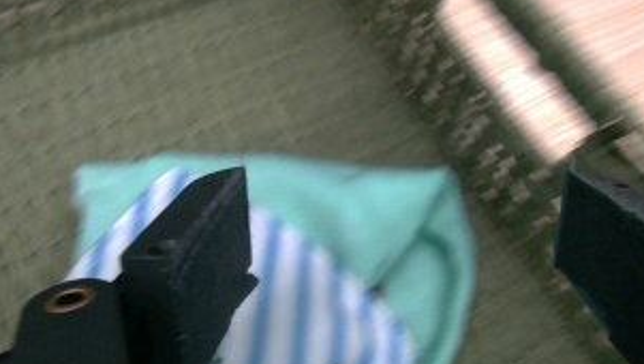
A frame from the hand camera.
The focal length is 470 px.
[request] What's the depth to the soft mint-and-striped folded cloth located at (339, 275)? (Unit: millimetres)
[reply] The camera is 206 millimetres from the soft mint-and-striped folded cloth located at (339, 275).
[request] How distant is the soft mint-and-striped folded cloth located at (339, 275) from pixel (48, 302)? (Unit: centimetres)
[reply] About 14.7 centimetres.
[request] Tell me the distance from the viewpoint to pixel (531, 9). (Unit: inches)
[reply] It's roughly 5.5 inches from the lens.
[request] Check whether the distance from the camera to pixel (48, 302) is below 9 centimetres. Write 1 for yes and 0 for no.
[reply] 1
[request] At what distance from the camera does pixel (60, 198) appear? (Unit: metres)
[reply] 0.237 metres from the camera.
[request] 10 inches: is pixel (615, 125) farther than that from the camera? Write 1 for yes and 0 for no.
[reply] 0
